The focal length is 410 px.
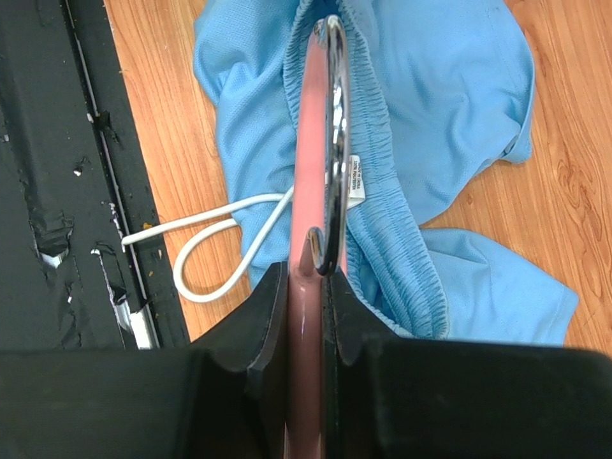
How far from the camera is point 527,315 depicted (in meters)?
0.360

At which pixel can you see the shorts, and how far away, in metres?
(455, 105), 0.356 metres

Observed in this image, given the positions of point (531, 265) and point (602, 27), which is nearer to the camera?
point (531, 265)

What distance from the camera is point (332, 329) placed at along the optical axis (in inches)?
3.49

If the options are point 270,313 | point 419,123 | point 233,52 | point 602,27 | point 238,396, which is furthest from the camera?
point 602,27

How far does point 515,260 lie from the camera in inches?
14.21

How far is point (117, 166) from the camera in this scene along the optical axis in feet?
1.108

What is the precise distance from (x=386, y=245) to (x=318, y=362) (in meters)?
0.189

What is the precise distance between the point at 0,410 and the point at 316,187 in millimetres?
110

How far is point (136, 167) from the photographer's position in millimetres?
336

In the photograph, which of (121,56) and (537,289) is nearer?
(121,56)

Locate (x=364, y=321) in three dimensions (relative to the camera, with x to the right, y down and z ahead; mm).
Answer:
(13, 21, 93)

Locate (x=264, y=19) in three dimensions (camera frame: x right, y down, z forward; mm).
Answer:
(-31, -157, 304)

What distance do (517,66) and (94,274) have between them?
1.294 ft

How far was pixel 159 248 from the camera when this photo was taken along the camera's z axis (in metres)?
0.332

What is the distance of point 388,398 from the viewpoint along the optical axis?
3.4 cm

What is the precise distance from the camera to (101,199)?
1.049 ft

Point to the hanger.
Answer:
(309, 191)

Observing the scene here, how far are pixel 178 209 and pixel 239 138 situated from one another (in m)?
0.075

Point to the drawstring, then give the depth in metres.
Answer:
[206, 232], 0.329 metres
